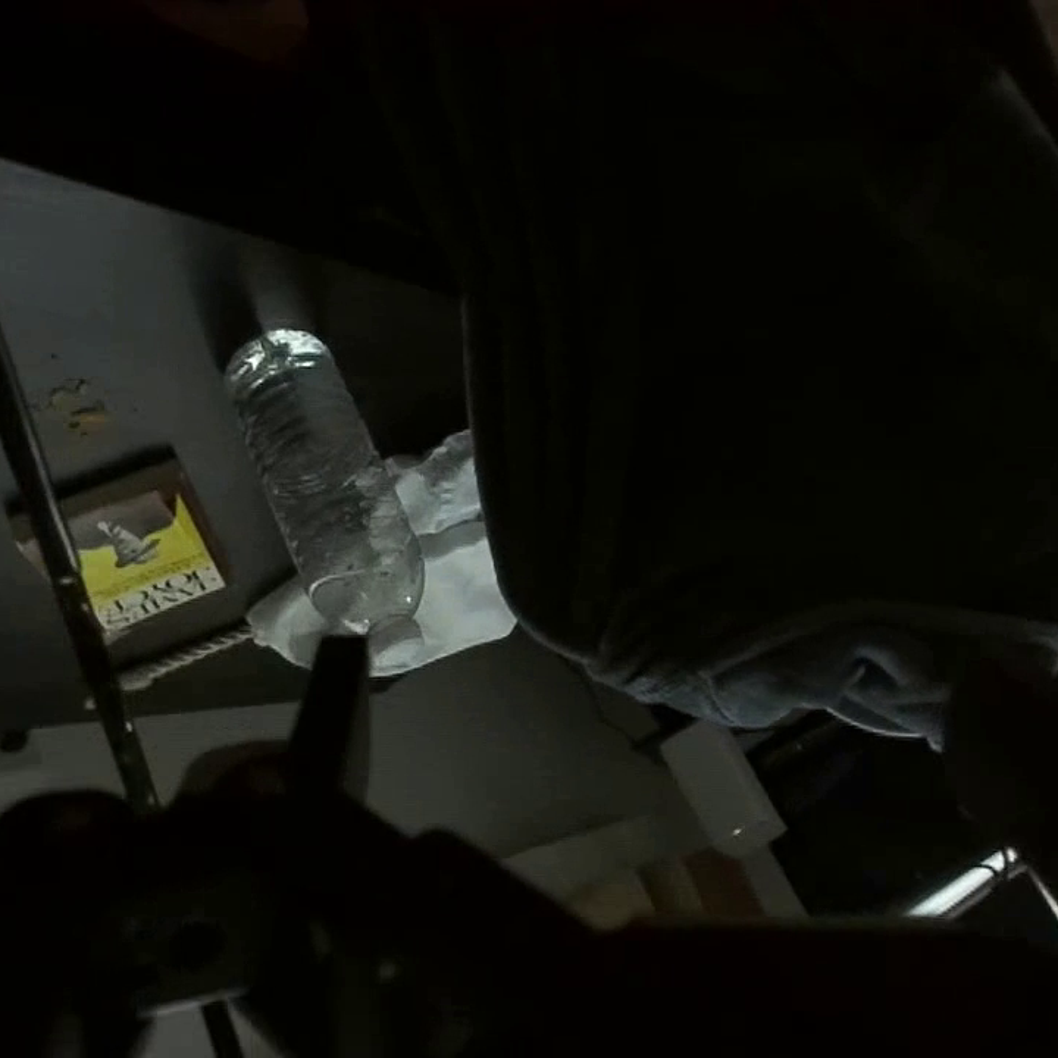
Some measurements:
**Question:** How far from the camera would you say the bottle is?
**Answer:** 54.0 cm

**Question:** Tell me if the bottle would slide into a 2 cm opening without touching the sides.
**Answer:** no

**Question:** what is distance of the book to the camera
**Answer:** 65.9 cm

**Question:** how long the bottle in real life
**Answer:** 17.9 cm

